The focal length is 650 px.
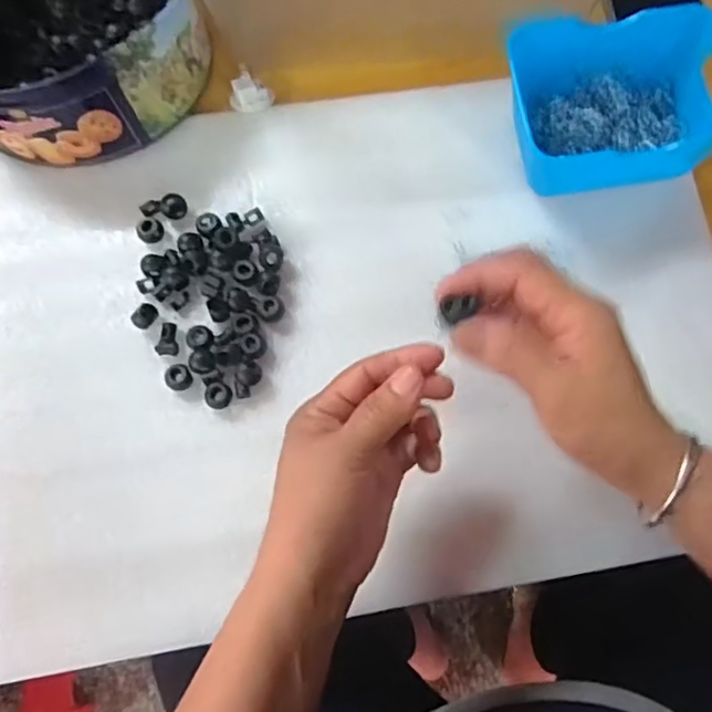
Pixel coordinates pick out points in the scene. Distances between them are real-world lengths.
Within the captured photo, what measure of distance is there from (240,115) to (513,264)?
0.293 meters

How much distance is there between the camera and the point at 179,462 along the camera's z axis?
1.433 feet

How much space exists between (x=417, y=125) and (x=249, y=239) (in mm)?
151

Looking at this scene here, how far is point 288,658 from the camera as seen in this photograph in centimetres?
30.1

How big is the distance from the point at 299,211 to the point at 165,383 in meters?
0.154

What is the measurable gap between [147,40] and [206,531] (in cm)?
32.0

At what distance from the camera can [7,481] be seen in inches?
16.60

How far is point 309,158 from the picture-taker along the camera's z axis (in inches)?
19.52

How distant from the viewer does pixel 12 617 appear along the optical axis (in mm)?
393

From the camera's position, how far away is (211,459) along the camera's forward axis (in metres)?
0.437

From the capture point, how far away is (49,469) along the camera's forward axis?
430mm

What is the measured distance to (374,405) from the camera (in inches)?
12.34

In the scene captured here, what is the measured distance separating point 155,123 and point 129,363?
0.589 ft

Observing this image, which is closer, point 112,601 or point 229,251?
point 112,601

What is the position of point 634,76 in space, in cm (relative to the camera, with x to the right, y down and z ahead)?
(20.9, -20.6, 48.1)

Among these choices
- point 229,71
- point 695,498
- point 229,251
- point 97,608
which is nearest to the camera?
point 695,498

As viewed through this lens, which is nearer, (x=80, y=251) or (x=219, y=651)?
(x=219, y=651)

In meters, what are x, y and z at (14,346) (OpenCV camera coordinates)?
(-0.221, -0.003, 0.458)

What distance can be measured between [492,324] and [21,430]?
312mm

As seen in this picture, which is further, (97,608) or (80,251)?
(80,251)

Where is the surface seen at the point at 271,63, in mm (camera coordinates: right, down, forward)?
(-61, -221, 529)

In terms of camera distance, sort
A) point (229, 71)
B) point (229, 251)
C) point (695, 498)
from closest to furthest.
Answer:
point (695, 498), point (229, 251), point (229, 71)

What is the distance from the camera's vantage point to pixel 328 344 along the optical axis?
456 mm
